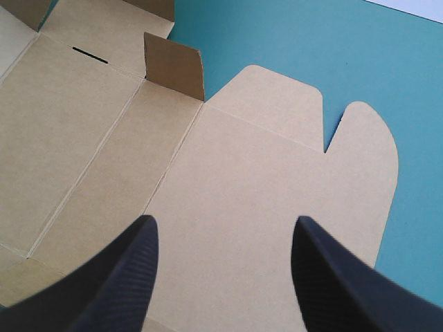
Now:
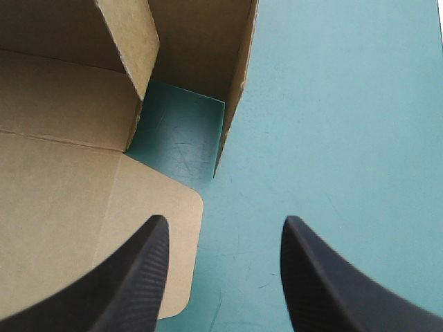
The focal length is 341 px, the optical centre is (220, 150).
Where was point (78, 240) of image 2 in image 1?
[165, 314]
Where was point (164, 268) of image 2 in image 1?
on the gripper
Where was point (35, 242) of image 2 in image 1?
hidden
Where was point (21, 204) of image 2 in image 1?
hidden
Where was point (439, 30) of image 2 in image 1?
out of view
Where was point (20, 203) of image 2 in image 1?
hidden
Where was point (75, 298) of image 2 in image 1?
on the gripper
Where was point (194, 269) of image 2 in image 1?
out of view
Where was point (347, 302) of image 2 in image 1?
on the gripper
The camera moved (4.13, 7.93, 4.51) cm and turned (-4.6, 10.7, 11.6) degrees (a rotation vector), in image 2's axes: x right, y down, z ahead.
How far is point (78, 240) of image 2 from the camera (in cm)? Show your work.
In image 1: (165, 314)
Lens distortion: small
With the camera's turn undone = (165, 314) rotated by (4.6, -10.7, -11.6) degrees = (133, 301)
Parallax in y = 301 − 240 = 61 px
Pixels from centre = 301 − 150 = 151 px
Depth = (focal length × move down − pixels from centre × move ahead) ÷ parallax = (341 × 7.93 − 151 × 4.51) ÷ 61 = (2704.13 − 681.01) ÷ 61 = 2023.12 ÷ 61 = 33.2 cm
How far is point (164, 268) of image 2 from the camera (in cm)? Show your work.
In image 1: it moves with the camera, so can't triangulate
Estimated depth ≈ 11.3 cm
